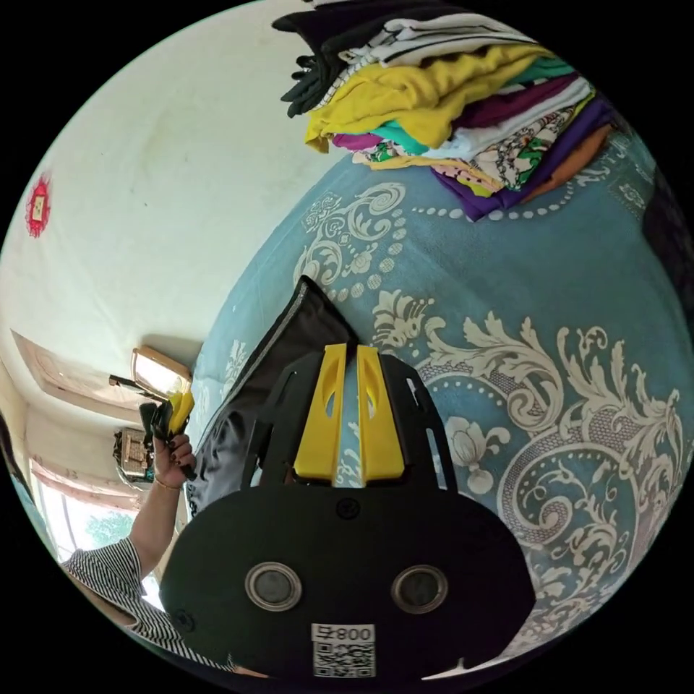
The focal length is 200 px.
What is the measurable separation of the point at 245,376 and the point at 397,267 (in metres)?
0.398

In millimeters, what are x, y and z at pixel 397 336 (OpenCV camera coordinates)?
(52, -18, 212)

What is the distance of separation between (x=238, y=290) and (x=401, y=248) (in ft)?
2.110

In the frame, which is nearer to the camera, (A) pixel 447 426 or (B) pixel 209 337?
(A) pixel 447 426

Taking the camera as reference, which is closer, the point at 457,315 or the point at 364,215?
the point at 457,315

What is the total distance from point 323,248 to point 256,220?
407 millimetres

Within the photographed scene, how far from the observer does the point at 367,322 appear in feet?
0.803

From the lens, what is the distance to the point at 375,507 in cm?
4.5

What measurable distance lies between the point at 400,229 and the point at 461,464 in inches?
11.25

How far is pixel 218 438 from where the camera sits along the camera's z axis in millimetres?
486

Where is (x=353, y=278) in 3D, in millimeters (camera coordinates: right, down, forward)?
(7, -107, 282)

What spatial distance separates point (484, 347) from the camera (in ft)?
0.494

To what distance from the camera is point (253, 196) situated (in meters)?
0.486

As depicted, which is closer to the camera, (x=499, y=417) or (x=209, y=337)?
(x=499, y=417)

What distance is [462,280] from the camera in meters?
0.178

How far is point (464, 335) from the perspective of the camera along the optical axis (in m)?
0.165

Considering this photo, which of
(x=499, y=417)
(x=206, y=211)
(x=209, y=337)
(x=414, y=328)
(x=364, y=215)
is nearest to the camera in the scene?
(x=499, y=417)

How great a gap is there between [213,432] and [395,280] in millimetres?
681

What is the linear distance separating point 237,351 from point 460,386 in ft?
1.808

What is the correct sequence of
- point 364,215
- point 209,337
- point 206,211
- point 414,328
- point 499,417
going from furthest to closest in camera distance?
point 209,337 > point 206,211 > point 364,215 > point 414,328 > point 499,417

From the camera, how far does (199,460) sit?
61.3cm

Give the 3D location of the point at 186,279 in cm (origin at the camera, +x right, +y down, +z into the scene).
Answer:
(-65.1, -29.3, 62.4)

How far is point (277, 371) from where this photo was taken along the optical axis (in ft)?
1.138
